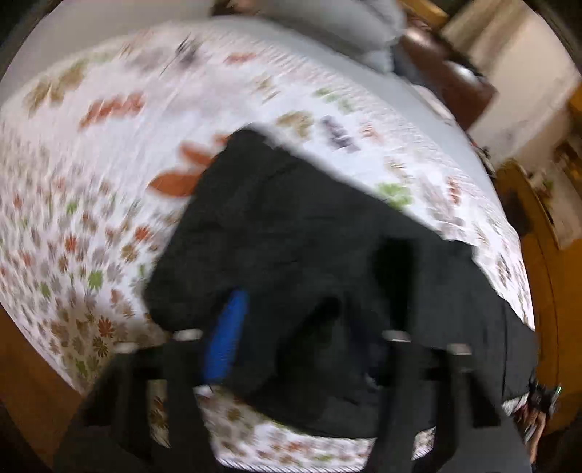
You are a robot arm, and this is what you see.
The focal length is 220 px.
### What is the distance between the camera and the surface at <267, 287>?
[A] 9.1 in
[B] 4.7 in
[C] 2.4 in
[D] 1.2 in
[B] 4.7 in

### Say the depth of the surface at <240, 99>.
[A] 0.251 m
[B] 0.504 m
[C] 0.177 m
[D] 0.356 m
[A] 0.251 m

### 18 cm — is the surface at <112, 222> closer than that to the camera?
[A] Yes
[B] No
[A] Yes

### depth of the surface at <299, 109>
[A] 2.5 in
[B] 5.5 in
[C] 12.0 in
[C] 12.0 in

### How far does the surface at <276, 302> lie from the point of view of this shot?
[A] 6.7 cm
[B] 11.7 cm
[B] 11.7 cm

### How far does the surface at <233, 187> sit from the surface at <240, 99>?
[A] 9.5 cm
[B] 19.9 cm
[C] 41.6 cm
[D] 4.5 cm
[B] 19.9 cm

